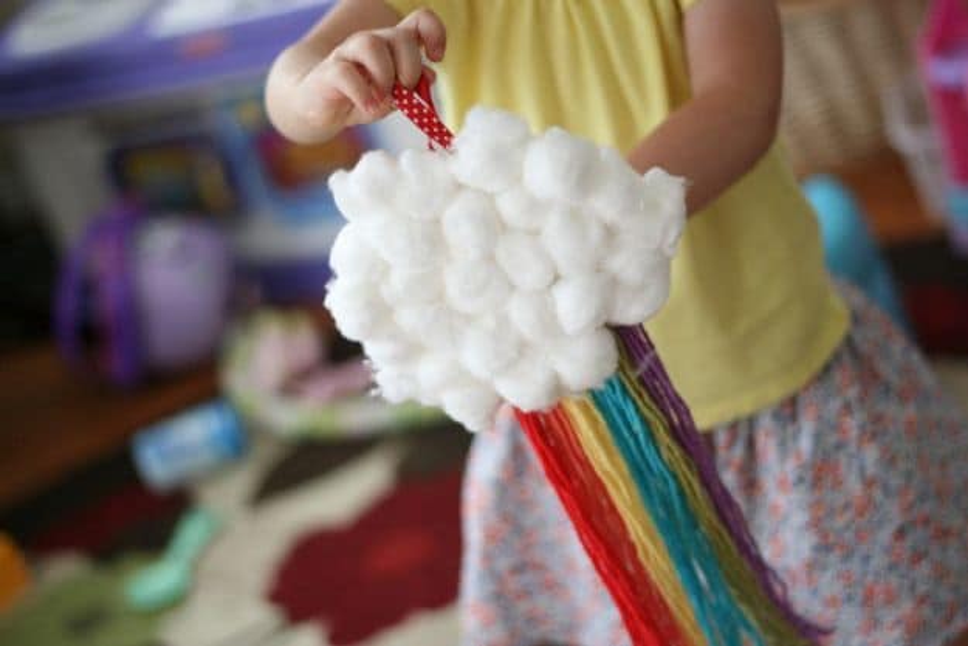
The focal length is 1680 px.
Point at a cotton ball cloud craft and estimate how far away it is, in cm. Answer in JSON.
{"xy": [497, 264], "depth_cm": 87.5}
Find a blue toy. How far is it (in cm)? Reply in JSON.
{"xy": [852, 245], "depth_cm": 135.3}
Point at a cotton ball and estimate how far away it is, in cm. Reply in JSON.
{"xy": [668, 205], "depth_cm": 87.4}
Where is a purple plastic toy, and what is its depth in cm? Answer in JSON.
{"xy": [143, 295], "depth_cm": 183.0}
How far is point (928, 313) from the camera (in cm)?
143.3
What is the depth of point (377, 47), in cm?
90.4
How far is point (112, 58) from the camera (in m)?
1.724
